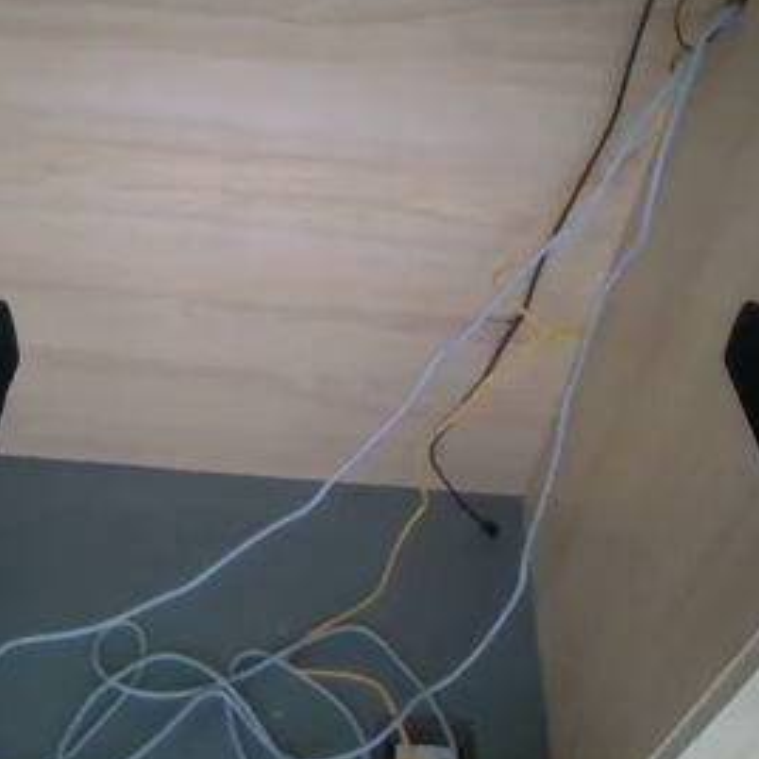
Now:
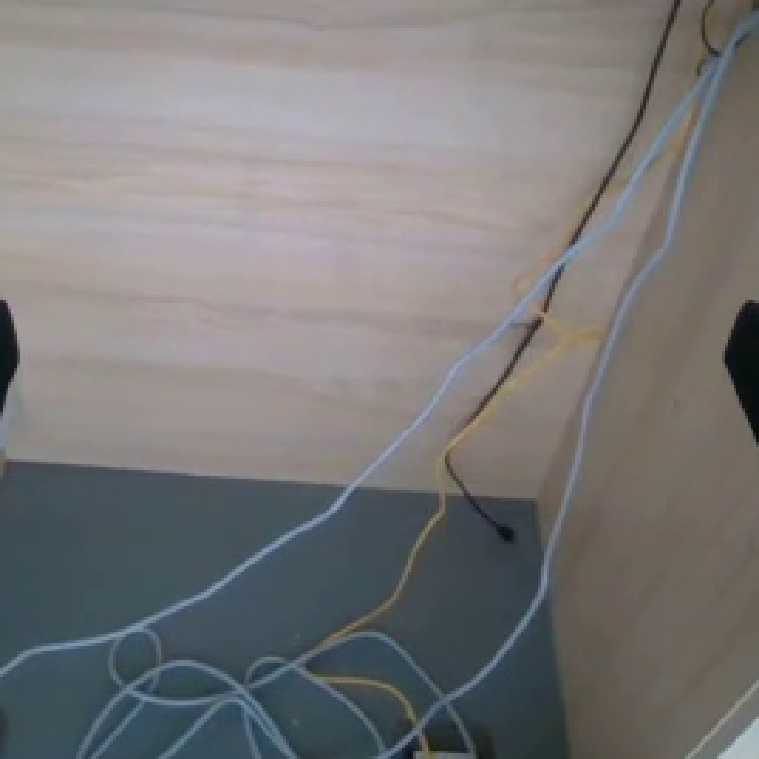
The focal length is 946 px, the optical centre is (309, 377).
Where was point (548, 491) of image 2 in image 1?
[532, 487]
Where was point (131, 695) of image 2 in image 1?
[114, 687]
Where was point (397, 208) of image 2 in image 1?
[378, 203]
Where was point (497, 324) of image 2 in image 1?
[475, 318]
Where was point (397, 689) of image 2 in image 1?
[379, 682]
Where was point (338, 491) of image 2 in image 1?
[319, 486]
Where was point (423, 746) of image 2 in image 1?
[403, 739]
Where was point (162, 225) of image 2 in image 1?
[145, 220]
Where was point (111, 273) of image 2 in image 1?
[95, 268]
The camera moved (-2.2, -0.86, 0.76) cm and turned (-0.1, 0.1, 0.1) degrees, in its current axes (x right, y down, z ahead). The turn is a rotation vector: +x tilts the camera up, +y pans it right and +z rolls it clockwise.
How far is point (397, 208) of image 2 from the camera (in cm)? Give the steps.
Same point in image 1: (378, 203)
Lens distortion: small
Corrected for the turn = (378, 203) rotated by (0.1, -0.1, -0.1) degrees = (376, 201)
Parallax in x = 376 - 397 = -21 px
Pixels from centre = 376 - 309 = 67 px
Depth = (focal length * move right - pixels from centre * move ahead) / parallax = (946 * (-2.2) - 67 * 0.76) / (-21) = (-2081.2 - 50.92) / (-21) = -2132.12 / (-21) = 101.5 cm
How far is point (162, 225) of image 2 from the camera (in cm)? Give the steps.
Same point in image 1: (145, 220)
Lens distortion: small
Corrected for the turn = (145, 220) rotated by (0.1, -0.1, -0.1) degrees = (143, 219)
Parallax in x = 143 - 162 = -19 px
Pixels from centre = 143 - 309 = -166 px
Depth = (focal length * move right - pixels from centre * move ahead) / parallax = (946 * (-2.2) - (-166) * 0.76) / (-19) = (-2081.2 - (-126.16)) / (-19) = -1955.04 / (-19) = 102.9 cm
